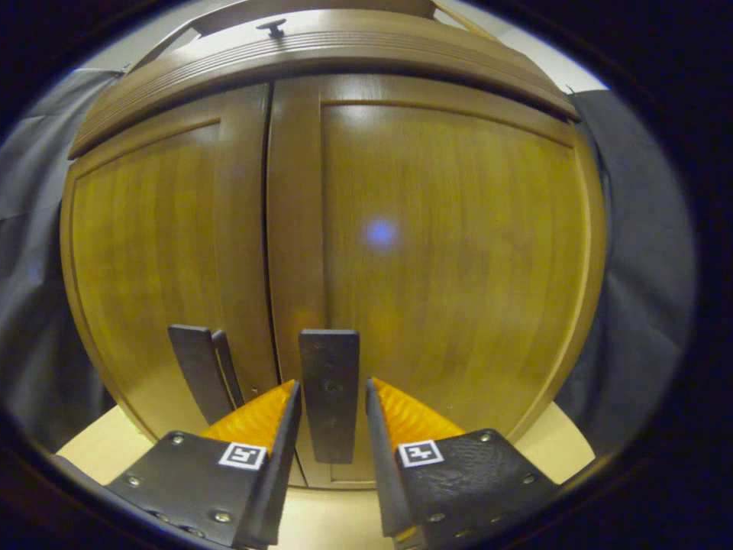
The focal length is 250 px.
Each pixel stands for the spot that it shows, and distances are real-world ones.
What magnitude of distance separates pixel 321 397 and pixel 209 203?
15.7 cm

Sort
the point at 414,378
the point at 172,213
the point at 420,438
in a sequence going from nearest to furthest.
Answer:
the point at 420,438 → the point at 172,213 → the point at 414,378

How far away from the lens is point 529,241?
0.504 feet

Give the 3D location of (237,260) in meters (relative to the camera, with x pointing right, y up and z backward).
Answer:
(-0.080, 0.011, -0.138)

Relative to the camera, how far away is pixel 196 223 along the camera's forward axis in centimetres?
13.3

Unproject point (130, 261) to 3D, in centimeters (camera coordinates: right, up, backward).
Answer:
(-19.3, 1.5, -13.3)

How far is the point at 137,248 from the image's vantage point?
132mm

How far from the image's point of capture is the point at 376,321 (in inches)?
6.27

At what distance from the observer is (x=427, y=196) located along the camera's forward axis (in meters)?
0.14

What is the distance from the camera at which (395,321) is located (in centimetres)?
16.0

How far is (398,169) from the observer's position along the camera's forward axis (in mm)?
136

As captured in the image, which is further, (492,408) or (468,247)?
(492,408)

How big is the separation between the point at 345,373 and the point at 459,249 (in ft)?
0.36

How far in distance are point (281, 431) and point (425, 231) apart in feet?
0.47

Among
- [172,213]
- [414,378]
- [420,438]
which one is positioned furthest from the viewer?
[414,378]

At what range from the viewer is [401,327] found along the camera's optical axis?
162 mm

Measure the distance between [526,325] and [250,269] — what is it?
216 millimetres

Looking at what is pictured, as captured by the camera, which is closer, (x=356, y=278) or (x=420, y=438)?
(x=420, y=438)

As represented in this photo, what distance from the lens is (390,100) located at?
12.5cm

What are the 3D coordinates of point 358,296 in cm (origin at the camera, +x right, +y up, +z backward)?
(-0.5, -1.6, -15.4)

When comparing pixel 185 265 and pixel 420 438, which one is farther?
pixel 185 265

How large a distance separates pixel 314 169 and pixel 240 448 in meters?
0.16

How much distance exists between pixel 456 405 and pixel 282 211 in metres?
0.23
